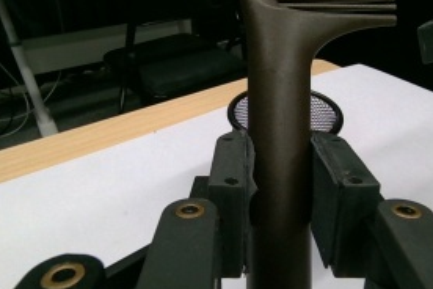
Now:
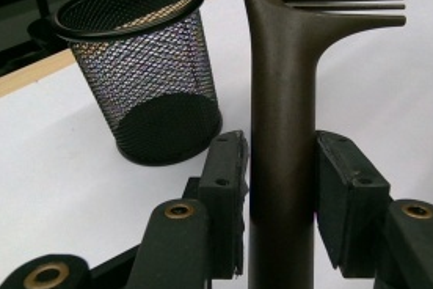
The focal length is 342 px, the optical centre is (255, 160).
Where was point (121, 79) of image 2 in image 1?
hidden
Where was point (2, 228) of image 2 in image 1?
hidden
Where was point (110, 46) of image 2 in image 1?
hidden
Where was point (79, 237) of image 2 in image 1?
hidden
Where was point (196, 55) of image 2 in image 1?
hidden
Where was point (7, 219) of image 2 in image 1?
hidden
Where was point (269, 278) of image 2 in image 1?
on the gripper
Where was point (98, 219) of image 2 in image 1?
hidden
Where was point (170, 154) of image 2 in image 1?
hidden
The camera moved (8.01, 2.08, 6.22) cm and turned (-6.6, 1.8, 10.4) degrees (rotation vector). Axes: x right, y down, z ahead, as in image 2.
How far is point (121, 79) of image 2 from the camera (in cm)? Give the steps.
Match in image 1: hidden, so can't triangulate
Depth ≈ 19.2 cm
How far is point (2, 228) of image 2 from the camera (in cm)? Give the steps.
Match in image 1: hidden, so can't triangulate
Depth ≈ 21.2 cm
